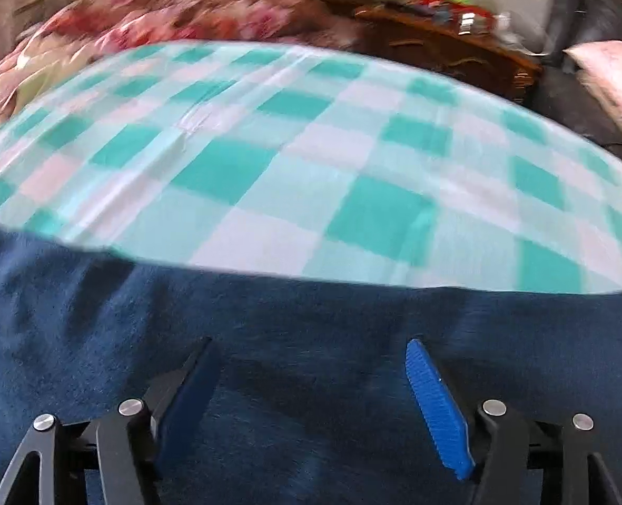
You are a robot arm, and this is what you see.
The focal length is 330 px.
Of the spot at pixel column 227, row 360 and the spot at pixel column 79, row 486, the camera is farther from the spot at pixel column 227, row 360.
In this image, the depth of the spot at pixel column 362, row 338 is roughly 12.8 centimetres.
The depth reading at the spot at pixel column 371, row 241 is 17.5 centimetres.
